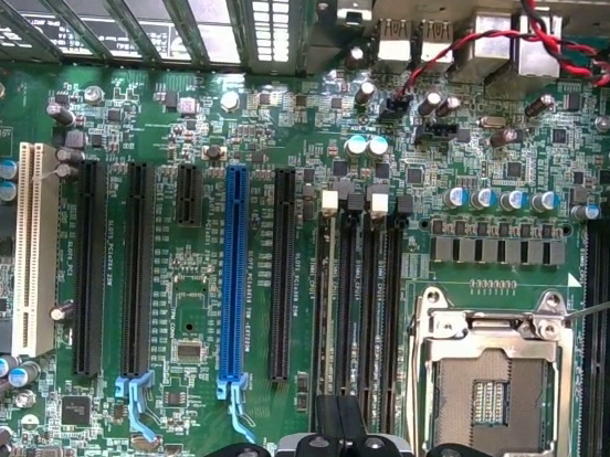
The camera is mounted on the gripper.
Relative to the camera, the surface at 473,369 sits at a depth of 0.192 m.
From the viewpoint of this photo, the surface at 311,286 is 0.193 m away.
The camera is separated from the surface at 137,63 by 0.190 m.
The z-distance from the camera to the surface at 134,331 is 0.185 m.
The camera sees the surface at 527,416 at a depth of 0.193 m.
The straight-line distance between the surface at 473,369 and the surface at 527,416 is 0.034 m.
